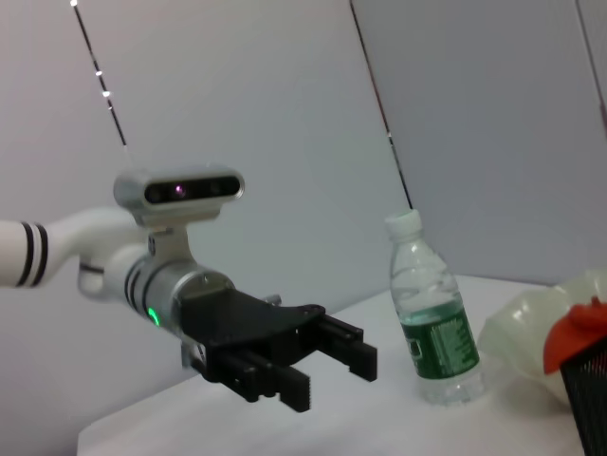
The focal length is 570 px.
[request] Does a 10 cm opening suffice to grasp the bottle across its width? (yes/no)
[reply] Yes.
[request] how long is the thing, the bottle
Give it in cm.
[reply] Maybe 17.9 cm.
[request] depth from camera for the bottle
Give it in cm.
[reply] Maybe 50.9 cm.
